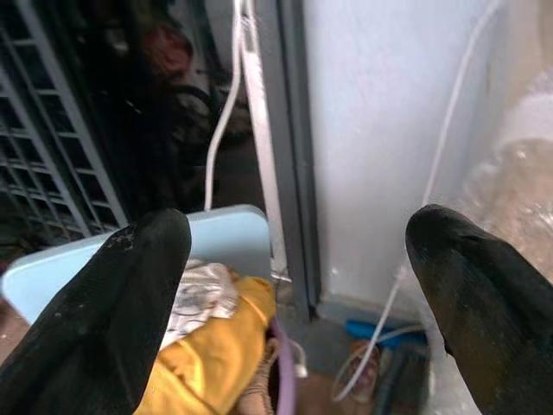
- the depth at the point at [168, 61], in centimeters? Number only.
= 98.3
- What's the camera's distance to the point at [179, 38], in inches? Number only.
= 37.8
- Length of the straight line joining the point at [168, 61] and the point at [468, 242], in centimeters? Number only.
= 106.0
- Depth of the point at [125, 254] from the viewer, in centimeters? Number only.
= 7.1
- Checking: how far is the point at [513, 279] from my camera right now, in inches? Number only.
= 2.5
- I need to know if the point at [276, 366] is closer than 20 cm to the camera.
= No.
